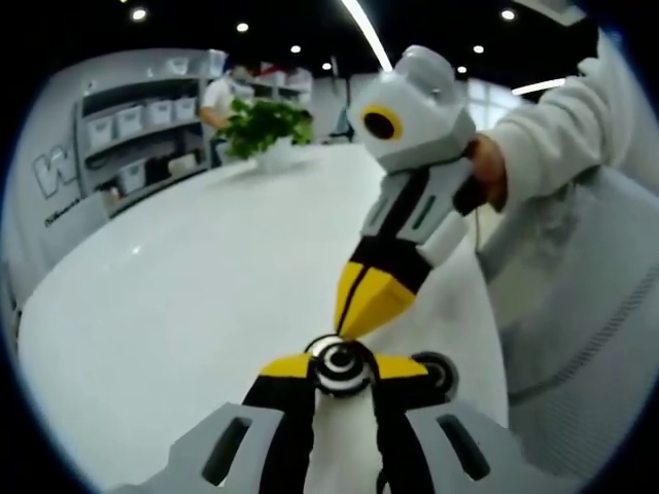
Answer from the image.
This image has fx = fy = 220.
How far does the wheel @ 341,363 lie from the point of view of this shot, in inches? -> 5.0 inches
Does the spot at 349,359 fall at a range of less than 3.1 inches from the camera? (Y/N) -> N
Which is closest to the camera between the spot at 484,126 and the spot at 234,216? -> the spot at 234,216
